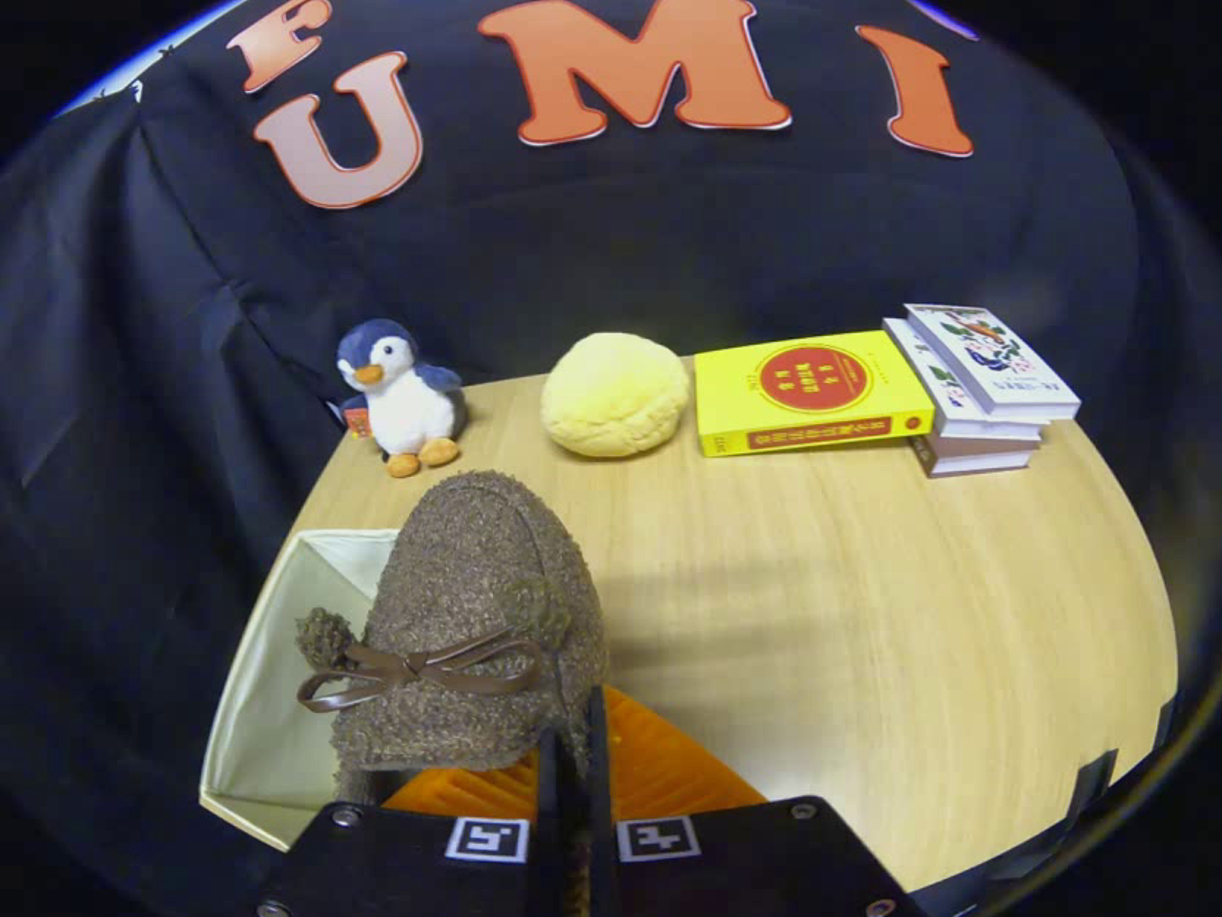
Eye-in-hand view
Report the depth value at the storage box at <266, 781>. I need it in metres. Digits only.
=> 0.245
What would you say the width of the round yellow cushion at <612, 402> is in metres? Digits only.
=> 0.157
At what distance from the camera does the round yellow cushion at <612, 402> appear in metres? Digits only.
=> 0.497
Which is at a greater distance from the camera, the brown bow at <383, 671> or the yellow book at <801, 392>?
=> yellow book
